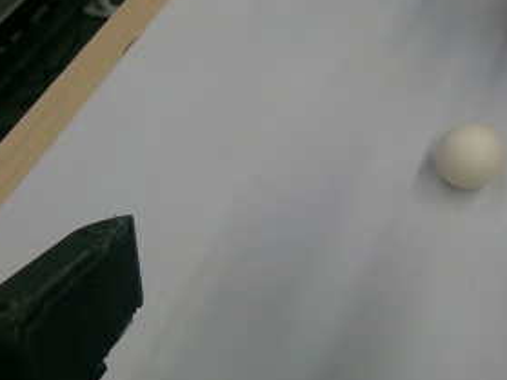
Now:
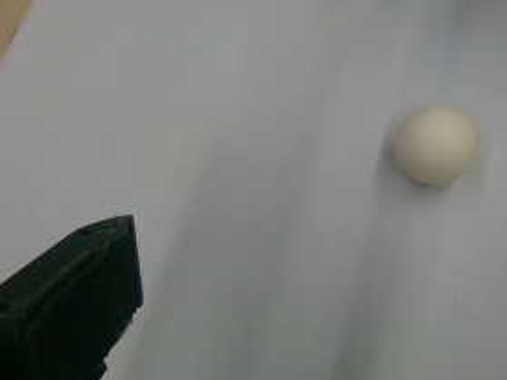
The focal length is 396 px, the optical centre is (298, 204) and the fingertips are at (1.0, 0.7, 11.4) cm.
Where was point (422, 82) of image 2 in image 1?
[463, 113]
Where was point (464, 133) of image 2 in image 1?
[493, 147]
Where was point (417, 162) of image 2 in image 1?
[451, 167]
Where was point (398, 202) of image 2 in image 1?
[431, 205]
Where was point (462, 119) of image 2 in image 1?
[493, 136]
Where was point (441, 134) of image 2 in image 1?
[473, 145]
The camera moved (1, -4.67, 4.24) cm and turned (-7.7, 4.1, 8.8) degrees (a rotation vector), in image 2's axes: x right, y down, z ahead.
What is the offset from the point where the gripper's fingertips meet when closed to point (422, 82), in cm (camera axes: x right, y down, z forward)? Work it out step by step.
Same point in image 1: (463, 113)
Lens distortion: small
Corrected for the turn = (463, 113) rotated by (7.7, -4.1, -8.8) degrees = (417, 35)
Disparity in y = 35 - 82 = -47 px
Pixels from centre = 35 - 204 = -169 px
Depth = (focal length * move down - pixels from centre * move ahead) / disparity = (396 * (-4.67) - (-169) * 4.24) / (-47) = (-1849.32 - (-716.56)) / (-47) = -1132.76 / (-47) = 24.1 cm
Right of the camera = (x - centre x) * depth / focal length = (422 - 298) * 24.1 / 396 = 7.5 cm
Down from the camera = (y - centre y) * depth / focal length = (82 - 204) * 24.1 / 396 = -7.4 cm
From the fingertips = (right, down, depth) - fingertips = (7.5, -7.4, 24.1) - (1.0, 0.7, 11.4) = (6.5, -8.1, 12.7) cm
If I closed now, would that point be between the fingertips? no
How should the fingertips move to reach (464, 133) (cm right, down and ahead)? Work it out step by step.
Same point in image 1: (493, 147)
Lens distortion: small
Corrected for the turn = (493, 147) rotated by (7.7, -4.1, -8.8) degrees = (450, 67)
Disparity in y = 67 - 133 = -66 px
Pixels from centre = 67 - 204 = -137 px
Depth = (focal length * move down - pixels from centre * move ahead) / disparity = (396 * (-4.67) - (-137) * 4.24) / (-66) = (-1849.32 - (-580.88)) / (-66) = -1268.44 / (-66) = 19.2 cm
Right of the camera = (x - centre x) * depth / focal length = (464 - 298) * 19.2 / 396 = 8.0 cm
Down from the camera = (y - centre y) * depth / focal length = (133 - 204) * 19.2 / 396 = -3.4 cm
From the fingertips = (right, down, depth) - fingertips = (8.0, -3.4, 19.2) - (1.0, 0.7, 11.4) = (7.0, -4.1, 7.8) cm
If I closed now, would that point be between the fingertips? no
